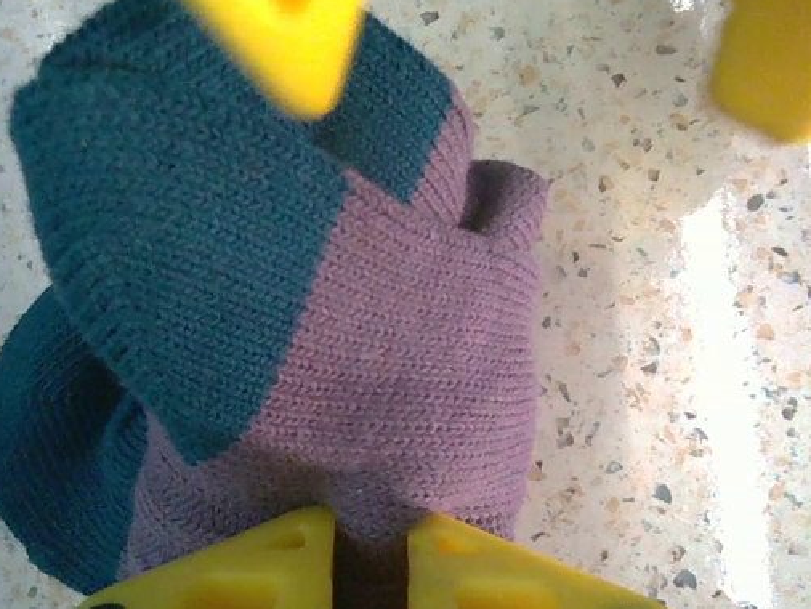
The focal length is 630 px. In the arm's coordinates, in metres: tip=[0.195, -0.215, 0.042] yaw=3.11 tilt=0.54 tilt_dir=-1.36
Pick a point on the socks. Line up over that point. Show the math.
Socks: pixel (314, 303)
Spot straight below the gripper: (370, 547)
Error right in the picture ≈ -0.003 m
Error up in the picture ≈ 0.035 m
Picture right, in the arm's axes = (cos(yaw), sin(yaw)) = (cos(3.11), sin(3.11)) = (-1.000, 0.032)
Picture up, in the arm's axes = (-sin(yaw), cos(yaw)) = (-0.032, -1.000)
Move = error right * picture right + error up * picture up = -0.003 * (-1.000, 0.032) + 0.035 * (-0.032, -1.000) = (0.002, -0.035) m
Target = tip + move = (0.195, -0.215) + (0.002, -0.035) = (0.197, -0.250) m
Length of the move = sqrt(0.002^2 + (-0.035)^2) = 0.035 m
Lined up to begin with (within 0.02 m)? 0.035 >= 0.02, so no
